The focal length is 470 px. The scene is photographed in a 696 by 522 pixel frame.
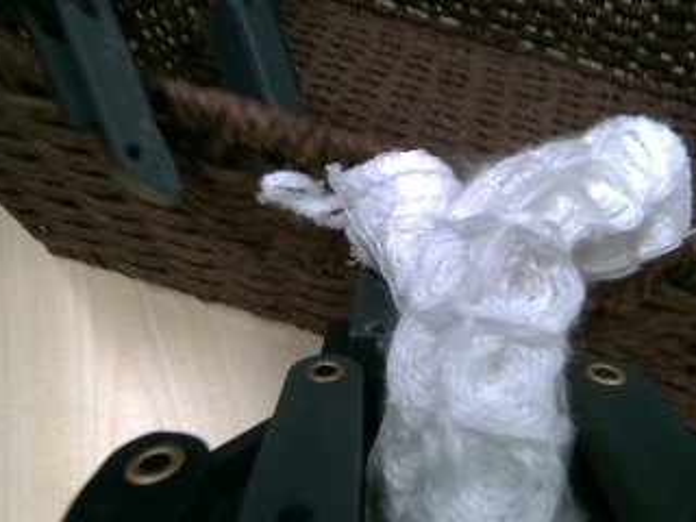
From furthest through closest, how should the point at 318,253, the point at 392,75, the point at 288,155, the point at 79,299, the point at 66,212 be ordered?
1. the point at 392,75
2. the point at 79,299
3. the point at 66,212
4. the point at 318,253
5. the point at 288,155

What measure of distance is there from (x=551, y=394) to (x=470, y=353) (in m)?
0.01

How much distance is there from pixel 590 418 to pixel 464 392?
0.02 meters

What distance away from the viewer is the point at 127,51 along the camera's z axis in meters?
0.10

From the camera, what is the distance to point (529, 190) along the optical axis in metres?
0.07

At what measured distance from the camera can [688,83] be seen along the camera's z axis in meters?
0.30

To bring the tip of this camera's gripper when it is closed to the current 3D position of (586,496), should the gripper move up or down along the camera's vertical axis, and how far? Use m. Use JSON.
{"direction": "down", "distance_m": 0.024}

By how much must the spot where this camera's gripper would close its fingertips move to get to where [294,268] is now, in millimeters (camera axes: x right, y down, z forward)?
(-37, -4, 52)

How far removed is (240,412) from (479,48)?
28.5 centimetres

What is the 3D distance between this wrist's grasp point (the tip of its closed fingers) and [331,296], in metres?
0.07

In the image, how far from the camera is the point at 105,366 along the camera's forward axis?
20.1 centimetres

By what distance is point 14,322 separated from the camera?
0.689 ft

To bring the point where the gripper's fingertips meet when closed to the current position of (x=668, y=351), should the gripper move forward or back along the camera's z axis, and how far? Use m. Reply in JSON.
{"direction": "forward", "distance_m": 0.018}

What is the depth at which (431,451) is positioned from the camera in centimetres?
6.0

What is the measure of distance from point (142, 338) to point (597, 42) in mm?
328

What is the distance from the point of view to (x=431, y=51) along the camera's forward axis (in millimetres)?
323

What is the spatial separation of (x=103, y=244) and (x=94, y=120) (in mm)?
115

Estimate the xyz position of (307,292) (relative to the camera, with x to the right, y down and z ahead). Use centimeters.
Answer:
(-1.4, 1.2, 17.6)

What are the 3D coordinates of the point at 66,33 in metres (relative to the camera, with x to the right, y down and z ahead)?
(-0.052, -0.042, 0.092)

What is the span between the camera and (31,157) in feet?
0.53

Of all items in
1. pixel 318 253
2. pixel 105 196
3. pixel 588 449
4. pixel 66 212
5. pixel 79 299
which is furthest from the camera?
pixel 79 299

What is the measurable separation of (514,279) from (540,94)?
0.28 metres

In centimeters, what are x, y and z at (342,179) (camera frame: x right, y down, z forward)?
(-0.1, -1.7, 9.9)

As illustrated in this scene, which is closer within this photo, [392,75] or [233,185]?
[233,185]

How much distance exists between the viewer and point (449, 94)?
298 millimetres

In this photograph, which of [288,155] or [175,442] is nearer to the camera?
[175,442]

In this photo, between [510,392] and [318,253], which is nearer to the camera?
[510,392]
